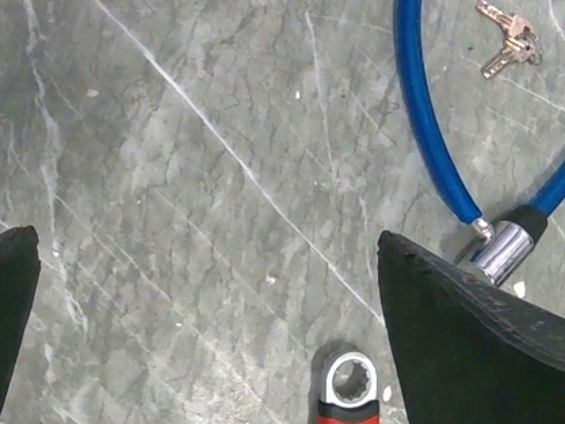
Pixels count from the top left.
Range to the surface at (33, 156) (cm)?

26.6 cm

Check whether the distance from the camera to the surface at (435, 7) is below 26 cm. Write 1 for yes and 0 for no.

0

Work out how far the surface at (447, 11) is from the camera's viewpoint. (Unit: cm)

35.1 cm

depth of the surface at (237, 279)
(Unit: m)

0.304 m

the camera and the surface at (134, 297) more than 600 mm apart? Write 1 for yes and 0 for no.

0

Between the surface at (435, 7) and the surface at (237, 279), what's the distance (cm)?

19.8 cm

